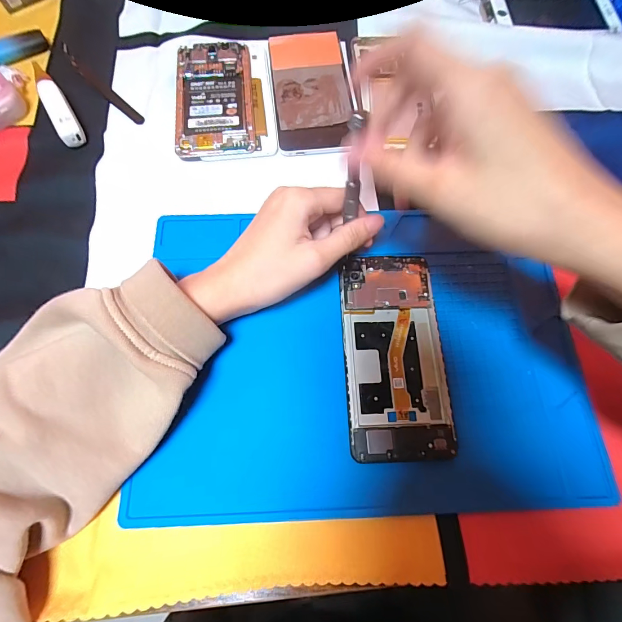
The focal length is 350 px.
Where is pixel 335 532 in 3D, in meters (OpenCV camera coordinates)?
(0.016, 0.143, 0.225)

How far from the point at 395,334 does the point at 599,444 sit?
0.153 metres

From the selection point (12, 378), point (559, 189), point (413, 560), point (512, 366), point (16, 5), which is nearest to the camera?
point (559, 189)

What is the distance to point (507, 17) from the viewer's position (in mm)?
381

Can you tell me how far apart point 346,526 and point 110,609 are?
144mm

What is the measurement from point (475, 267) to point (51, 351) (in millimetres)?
301

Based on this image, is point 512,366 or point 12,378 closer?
point 12,378

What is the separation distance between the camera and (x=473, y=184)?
15.4cm

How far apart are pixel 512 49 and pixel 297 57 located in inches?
9.14

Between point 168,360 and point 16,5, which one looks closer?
point 168,360

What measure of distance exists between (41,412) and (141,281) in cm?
8.7

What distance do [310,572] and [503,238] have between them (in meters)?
0.218

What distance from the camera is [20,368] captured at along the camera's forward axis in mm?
196

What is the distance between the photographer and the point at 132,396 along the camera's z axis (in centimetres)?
20.7

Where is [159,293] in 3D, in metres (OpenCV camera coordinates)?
(-0.091, -0.011, 0.210)

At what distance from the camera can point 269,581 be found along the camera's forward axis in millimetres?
208

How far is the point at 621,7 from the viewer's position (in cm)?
38.3

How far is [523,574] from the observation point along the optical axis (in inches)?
8.41

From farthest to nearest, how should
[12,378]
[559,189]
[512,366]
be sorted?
[512,366], [12,378], [559,189]

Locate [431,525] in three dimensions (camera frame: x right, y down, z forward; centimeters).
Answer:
(7.7, 13.7, 22.2)

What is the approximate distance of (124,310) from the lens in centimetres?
20.2

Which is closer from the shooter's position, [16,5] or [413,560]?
[413,560]

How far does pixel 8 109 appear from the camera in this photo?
320 mm
